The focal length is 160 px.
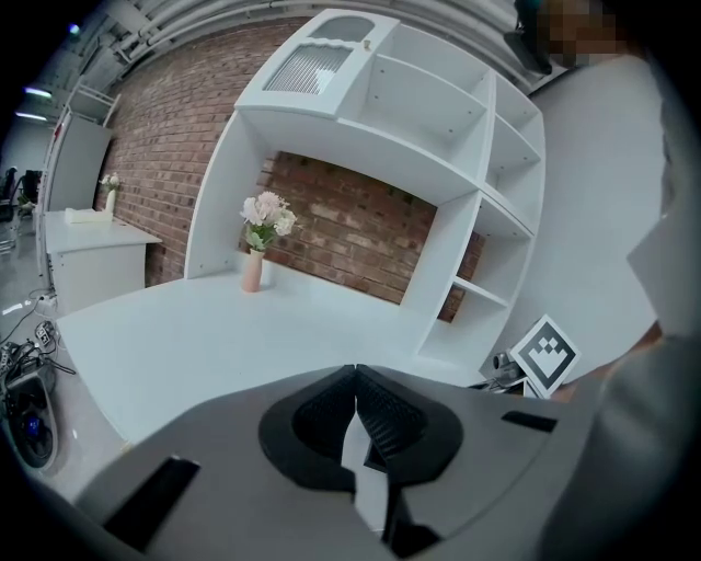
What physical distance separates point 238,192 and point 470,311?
3.161 feet

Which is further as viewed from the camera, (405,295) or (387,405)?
(405,295)

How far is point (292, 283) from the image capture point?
60.2 centimetres

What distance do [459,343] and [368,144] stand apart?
752 mm

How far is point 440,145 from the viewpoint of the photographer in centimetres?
52.0

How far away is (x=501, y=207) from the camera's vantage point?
0.352 m

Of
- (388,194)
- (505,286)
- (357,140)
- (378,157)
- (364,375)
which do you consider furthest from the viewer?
(388,194)

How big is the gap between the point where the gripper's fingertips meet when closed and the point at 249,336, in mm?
289

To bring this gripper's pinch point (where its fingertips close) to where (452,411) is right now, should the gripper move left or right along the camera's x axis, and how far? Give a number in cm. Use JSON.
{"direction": "right", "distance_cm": 3.2}

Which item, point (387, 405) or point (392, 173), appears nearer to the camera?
point (387, 405)

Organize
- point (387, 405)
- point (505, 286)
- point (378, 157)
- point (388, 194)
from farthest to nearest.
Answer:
point (388, 194) > point (505, 286) > point (378, 157) > point (387, 405)

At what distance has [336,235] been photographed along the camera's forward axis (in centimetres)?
65.6

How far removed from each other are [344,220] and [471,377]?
72.1 centimetres

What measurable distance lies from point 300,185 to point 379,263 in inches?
18.19

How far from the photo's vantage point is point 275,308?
443 mm

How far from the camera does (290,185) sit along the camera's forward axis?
60.2 cm

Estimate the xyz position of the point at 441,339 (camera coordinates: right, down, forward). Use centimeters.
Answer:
(37.1, 23.8, 63.5)

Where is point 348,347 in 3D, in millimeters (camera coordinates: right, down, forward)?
(-13, 161, 394)

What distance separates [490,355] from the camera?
1.566ft

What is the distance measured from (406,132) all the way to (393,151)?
0.321 meters

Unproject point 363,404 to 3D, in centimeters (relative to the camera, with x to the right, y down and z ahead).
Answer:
(0.6, 8.0, 9.4)

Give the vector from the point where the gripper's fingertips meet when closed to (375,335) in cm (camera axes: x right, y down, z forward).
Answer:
(5.8, 11.3, 39.6)

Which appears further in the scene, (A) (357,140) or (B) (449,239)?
(B) (449,239)

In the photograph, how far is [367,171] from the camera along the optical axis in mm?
512

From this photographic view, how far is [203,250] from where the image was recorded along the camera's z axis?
39.6 cm

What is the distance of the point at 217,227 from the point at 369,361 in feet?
1.952

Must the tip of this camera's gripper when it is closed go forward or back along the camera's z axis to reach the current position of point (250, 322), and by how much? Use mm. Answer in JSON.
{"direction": "forward", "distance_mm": 225}
